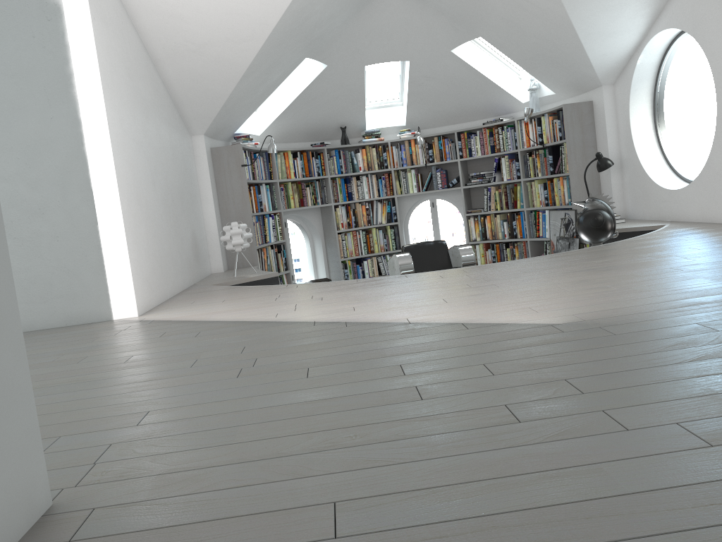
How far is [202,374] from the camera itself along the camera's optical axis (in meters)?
2.35

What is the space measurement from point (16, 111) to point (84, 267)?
108cm

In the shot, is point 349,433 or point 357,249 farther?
point 357,249

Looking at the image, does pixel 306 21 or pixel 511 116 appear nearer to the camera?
pixel 306 21

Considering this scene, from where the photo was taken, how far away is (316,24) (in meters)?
6.11

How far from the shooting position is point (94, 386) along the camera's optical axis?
93.7 inches

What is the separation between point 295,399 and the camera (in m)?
1.89

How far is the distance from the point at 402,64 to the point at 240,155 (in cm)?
272

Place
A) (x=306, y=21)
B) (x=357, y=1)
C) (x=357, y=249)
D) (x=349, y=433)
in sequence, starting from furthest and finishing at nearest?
(x=357, y=249), (x=357, y=1), (x=306, y=21), (x=349, y=433)

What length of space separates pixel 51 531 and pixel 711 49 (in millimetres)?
5629

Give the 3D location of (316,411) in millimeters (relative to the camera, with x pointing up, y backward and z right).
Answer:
(-447, -1761, -126)

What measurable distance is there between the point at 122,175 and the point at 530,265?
9.17 ft

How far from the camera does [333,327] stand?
116 inches

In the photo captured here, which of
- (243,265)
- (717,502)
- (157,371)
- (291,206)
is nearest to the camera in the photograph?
(717,502)

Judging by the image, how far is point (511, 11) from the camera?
19.9ft

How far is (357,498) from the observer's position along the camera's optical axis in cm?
121

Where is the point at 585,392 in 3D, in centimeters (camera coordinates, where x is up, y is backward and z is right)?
(-37, -164, 59)

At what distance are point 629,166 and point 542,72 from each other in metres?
1.48

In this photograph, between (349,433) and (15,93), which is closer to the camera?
(349,433)

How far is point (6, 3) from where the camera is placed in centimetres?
394

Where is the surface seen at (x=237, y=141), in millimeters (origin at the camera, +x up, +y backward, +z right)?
(1311, -7407, -1467)

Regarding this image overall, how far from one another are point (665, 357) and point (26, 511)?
5.54 ft

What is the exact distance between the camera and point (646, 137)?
6.57m
